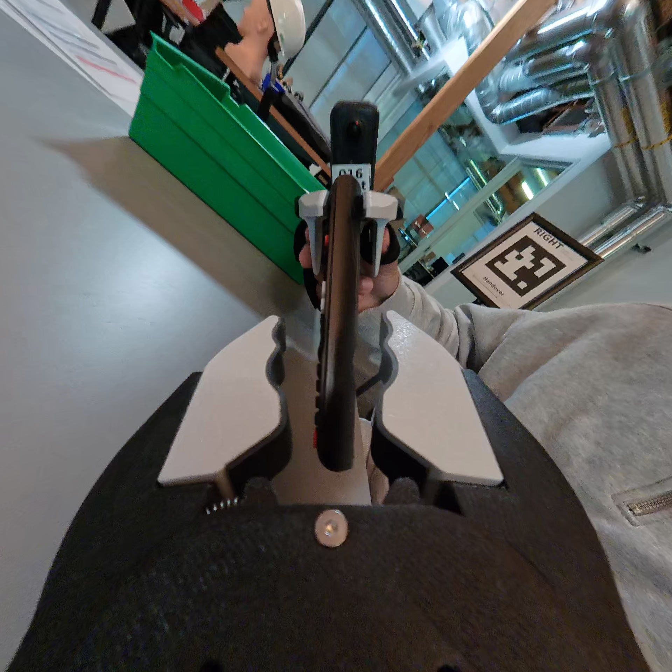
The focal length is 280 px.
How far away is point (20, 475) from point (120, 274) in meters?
0.14

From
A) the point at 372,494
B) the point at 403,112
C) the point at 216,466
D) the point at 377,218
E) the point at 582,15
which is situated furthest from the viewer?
the point at 403,112

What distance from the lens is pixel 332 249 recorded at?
0.15 metres

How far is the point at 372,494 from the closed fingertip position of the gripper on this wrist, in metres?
0.20

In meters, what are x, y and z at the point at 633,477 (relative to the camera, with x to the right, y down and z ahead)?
(0.261, 0.124, 0.248)

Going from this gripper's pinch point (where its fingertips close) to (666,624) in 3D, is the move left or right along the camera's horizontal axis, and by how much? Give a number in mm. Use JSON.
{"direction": "right", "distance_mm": 230}

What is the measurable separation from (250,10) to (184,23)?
8.968ft

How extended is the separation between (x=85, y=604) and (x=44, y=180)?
275 mm

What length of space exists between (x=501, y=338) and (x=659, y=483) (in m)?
0.22

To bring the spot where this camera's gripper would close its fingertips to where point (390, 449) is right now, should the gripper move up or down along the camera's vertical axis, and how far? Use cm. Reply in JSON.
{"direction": "down", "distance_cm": 3.8}

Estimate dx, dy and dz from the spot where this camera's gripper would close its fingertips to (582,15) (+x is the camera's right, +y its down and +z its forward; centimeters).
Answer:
(154.3, -199.3, 161.6)

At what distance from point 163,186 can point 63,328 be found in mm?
239

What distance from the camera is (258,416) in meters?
0.08

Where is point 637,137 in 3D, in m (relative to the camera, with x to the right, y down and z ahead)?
(2.254, -1.489, 2.110)

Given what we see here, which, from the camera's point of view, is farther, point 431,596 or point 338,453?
point 338,453

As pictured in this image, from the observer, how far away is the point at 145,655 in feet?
0.12

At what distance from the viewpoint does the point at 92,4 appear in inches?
78.34

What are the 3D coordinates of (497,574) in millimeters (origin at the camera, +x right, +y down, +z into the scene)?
(26, 38, 45)

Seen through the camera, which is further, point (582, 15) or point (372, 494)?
point (582, 15)

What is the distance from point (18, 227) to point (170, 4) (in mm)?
3895

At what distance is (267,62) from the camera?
1.57 metres

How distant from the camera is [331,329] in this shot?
137 millimetres

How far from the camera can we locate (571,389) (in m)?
0.31

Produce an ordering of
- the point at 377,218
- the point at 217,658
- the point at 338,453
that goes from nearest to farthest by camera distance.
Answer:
the point at 217,658 < the point at 338,453 < the point at 377,218

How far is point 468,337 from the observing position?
0.45m

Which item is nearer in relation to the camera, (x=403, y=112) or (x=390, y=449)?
(x=390, y=449)

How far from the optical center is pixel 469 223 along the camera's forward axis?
4140mm
